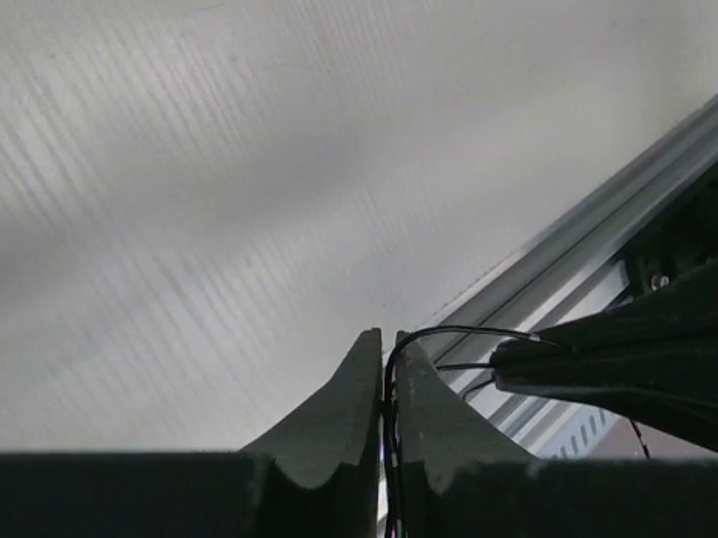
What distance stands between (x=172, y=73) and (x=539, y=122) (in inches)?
8.03

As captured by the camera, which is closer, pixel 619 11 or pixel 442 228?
pixel 442 228

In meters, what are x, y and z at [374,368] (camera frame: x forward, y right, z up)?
(0.117, 0.003, -0.019)

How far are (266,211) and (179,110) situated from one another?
0.169 ft

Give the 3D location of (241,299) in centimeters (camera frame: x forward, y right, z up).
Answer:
(25.5, -4.9, -1.3)

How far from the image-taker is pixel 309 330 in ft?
0.903

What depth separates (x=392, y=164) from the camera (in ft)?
0.943

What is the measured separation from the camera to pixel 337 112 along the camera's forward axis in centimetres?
26.8

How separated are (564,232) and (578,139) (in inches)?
2.21

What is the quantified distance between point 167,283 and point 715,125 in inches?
16.52

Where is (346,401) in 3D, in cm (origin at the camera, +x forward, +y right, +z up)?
(9.9, -0.2, -2.1)

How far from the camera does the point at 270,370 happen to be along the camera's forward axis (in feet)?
0.877

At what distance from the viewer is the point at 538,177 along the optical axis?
1.128 ft

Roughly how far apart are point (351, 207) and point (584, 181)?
17.1 centimetres

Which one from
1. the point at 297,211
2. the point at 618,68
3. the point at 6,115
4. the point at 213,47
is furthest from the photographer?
the point at 618,68

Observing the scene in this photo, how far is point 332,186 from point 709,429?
0.586 feet

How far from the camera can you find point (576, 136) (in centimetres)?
35.7

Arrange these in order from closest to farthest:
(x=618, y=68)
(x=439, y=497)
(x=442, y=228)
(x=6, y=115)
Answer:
(x=439, y=497), (x=6, y=115), (x=442, y=228), (x=618, y=68)

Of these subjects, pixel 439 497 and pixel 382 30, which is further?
pixel 382 30

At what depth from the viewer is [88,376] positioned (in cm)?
22.7

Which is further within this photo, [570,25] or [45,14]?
[570,25]

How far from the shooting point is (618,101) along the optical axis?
0.375 metres

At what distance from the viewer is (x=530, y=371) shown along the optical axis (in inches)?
6.25
